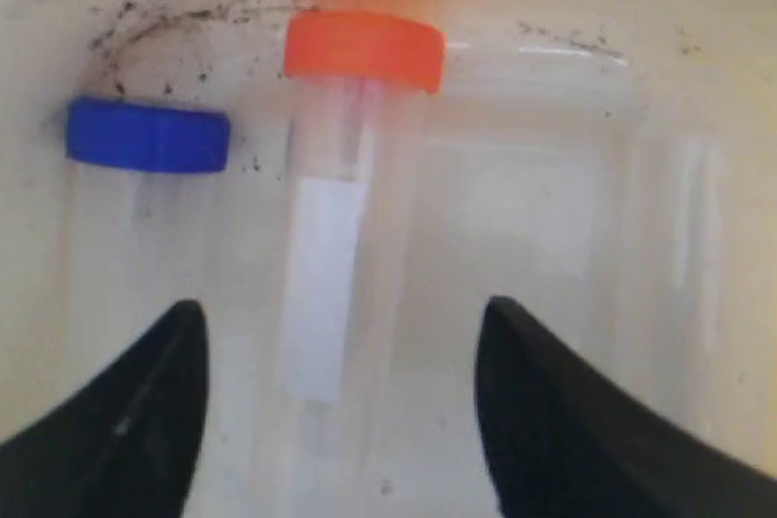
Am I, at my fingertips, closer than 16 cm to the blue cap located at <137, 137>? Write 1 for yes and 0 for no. 1
